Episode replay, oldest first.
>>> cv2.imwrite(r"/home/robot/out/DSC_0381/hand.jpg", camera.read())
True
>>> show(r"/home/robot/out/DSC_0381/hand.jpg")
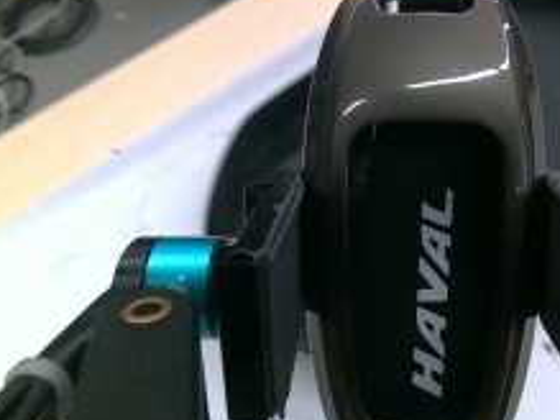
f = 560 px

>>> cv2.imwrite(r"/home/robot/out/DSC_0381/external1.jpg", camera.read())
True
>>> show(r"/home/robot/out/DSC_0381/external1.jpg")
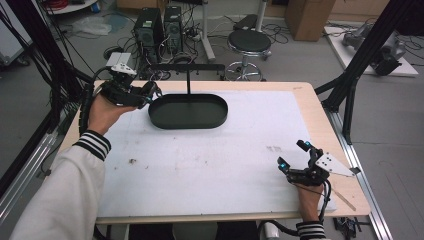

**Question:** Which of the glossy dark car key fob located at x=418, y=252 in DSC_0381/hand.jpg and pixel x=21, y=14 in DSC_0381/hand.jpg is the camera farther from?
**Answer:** Pixel x=21, y=14 in DSC_0381/hand.jpg

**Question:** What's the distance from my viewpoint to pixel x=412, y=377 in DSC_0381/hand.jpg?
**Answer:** 0.086 metres

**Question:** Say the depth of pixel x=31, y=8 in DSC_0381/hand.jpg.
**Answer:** 1.458 metres

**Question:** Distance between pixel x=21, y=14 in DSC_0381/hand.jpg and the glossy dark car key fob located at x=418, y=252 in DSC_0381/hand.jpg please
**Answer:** 1.592 metres

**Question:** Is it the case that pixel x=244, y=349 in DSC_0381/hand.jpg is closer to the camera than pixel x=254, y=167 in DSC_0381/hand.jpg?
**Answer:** Yes

